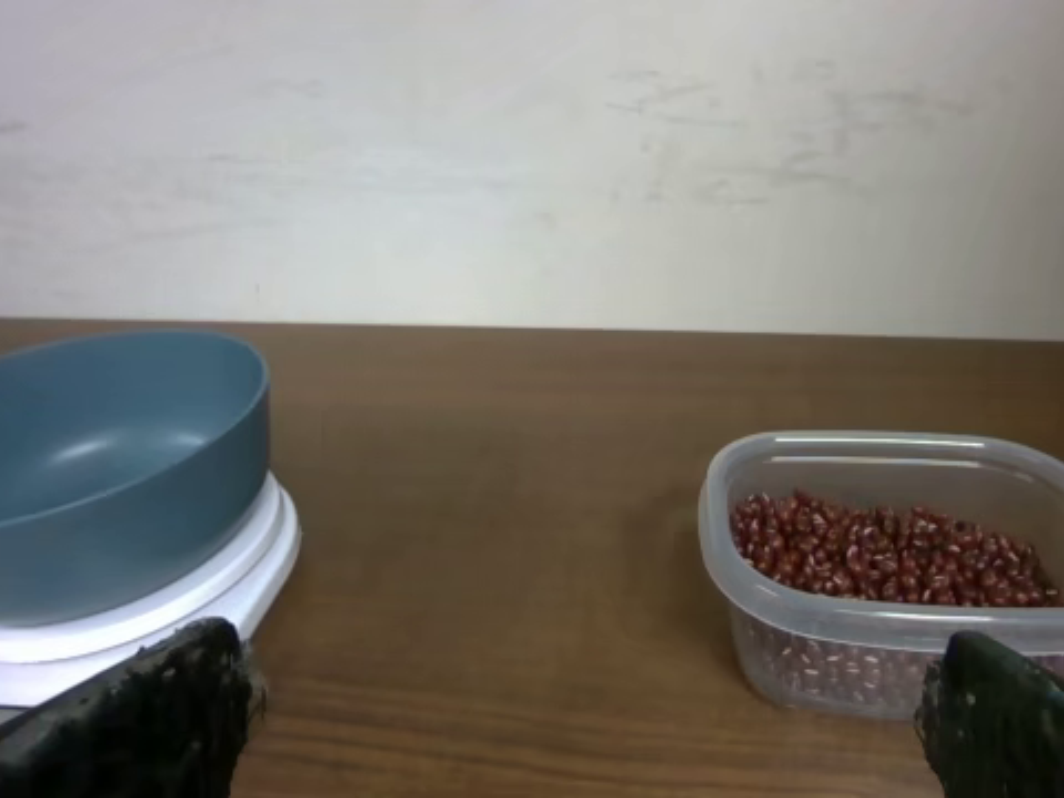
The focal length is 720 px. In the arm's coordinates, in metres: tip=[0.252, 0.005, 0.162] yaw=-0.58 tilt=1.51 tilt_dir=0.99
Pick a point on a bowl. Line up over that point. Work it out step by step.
Bowl: at (74, 471)
Where the gripper would land: below the picture
Error right in the picture ≈ -0.272 m
Error up in the picture ≈ 0.237 m
Picture right, in the arm's axes = (cos(yaw), sin(yaw)) = (cos(-0.58), sin(-0.58)) = (0.836, -0.548)
Picture up, in the arm's axes = (-sin(yaw), cos(yaw)) = (0.548, 0.836)
Move = error right × picture right + error up × picture up = -0.272 × (0.836, -0.548) + 0.237 × (0.548, 0.836) = (-0.098, 0.347) m
Target = tip + move = (0.252, 0.005) + (-0.098, 0.347) = (0.154, 0.352) m
Distance to move = √((-0.098)² + 0.347²) = 0.361 m
Lined up to begin with (within 0.02 m)? 0.361 ≥ 0.02, so no
